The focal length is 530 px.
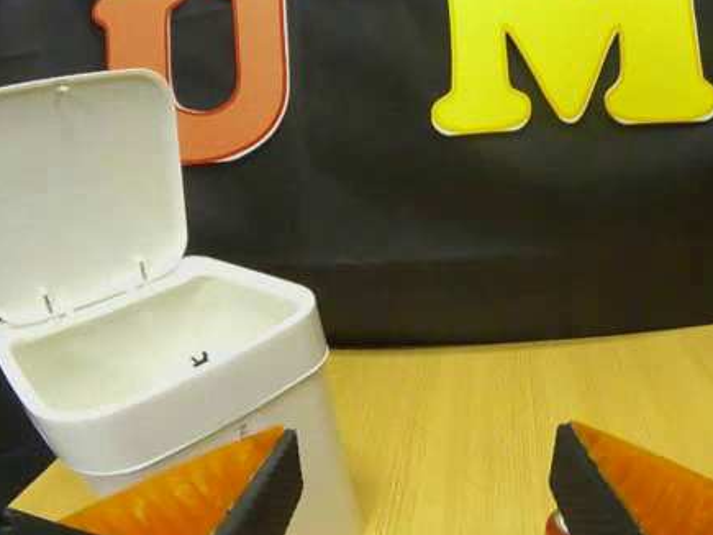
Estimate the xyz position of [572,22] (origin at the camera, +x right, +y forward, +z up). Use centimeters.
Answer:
(23.4, 48.7, 30.9)

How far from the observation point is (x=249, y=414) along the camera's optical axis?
295mm

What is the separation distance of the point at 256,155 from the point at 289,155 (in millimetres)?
43

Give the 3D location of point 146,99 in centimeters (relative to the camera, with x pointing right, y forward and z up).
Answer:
(-16.9, 37.0, 14.3)

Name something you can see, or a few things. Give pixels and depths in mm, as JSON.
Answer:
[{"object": "bin", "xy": [181, 388], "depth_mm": 256}]

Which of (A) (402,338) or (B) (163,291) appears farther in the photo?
(A) (402,338)

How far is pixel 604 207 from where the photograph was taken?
1.878 ft

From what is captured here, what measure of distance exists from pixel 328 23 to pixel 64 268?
1.371 feet

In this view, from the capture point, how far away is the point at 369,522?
46.0 cm

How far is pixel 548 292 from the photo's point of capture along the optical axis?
2.143 feet

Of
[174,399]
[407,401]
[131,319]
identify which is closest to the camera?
[174,399]

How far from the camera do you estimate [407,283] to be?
663 mm

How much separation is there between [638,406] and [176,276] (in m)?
0.526

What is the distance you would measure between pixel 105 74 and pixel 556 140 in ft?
1.547

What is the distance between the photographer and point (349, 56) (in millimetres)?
560

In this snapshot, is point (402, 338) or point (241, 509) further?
point (402, 338)

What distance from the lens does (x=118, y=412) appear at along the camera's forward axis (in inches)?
9.12

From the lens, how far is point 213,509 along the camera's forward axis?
0.104 meters
